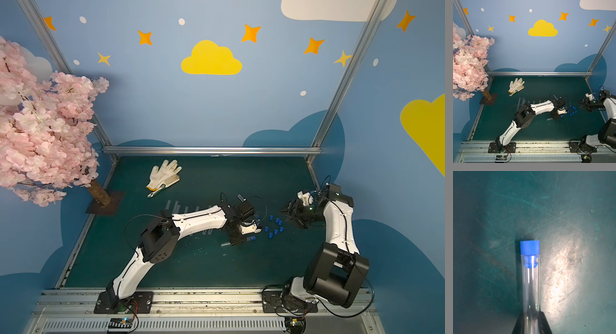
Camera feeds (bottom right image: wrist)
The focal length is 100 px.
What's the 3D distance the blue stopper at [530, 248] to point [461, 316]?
87 millimeters
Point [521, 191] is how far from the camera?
76 millimeters
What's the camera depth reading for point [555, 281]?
92 millimeters
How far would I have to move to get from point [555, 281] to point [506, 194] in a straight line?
82 millimeters
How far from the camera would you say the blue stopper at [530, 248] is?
73 millimeters
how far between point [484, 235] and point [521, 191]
43 millimeters
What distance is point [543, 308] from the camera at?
94 millimeters
